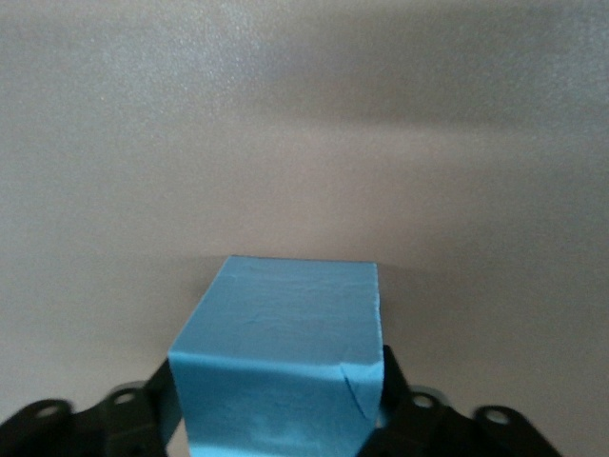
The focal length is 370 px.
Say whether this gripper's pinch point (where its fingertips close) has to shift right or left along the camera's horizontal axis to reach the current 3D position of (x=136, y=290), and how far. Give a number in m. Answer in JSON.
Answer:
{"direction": "left", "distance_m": 0.065}

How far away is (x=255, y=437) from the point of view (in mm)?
117

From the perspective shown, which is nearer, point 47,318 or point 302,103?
point 302,103

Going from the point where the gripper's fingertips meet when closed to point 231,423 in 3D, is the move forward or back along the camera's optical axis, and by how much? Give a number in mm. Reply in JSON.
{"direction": "back", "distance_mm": 48}

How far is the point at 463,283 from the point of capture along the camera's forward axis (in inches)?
5.52

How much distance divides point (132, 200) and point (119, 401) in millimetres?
73

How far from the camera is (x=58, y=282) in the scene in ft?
0.542

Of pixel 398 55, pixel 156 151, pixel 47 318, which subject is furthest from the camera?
pixel 47 318

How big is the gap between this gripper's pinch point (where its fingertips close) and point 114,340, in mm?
83

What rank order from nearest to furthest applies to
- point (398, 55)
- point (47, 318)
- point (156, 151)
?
point (398, 55) → point (156, 151) → point (47, 318)

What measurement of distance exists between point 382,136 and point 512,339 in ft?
0.320

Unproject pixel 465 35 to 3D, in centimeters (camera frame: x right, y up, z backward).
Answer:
(4.7, 5.8, -10.8)

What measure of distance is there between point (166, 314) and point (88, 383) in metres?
0.069

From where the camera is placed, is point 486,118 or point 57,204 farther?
point 57,204

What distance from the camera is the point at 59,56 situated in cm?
12.6

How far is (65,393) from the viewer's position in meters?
0.194

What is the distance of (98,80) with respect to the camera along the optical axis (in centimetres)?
12.7

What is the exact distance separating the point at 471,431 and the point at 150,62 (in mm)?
151

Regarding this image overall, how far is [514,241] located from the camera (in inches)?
5.16

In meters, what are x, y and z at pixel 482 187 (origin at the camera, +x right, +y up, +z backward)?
(0.060, 0.016, -0.125)

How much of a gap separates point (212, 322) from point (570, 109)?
0.426 feet

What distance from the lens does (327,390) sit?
107 millimetres

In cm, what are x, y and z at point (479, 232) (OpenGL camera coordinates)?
(6.1, 0.0, -13.2)

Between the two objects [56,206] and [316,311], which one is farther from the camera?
[56,206]

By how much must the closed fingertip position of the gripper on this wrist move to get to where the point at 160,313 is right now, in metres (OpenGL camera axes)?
(-0.056, 0.026, 0.000)

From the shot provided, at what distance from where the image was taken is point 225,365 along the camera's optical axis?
106 millimetres

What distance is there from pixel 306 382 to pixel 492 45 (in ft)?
0.371
